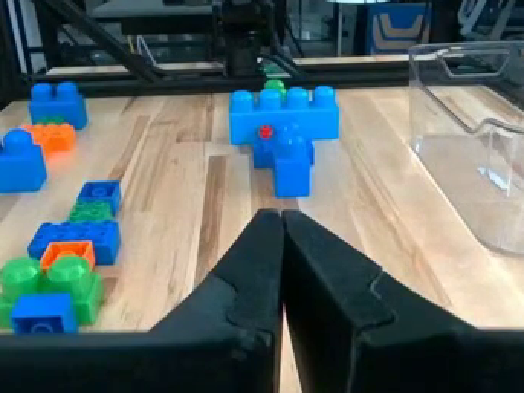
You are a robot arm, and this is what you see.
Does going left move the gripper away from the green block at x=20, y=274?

No.

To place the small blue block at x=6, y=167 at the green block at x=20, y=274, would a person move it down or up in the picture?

Down.

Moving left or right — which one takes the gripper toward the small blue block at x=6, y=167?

Left.

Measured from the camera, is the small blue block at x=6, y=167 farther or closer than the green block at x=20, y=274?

Farther.

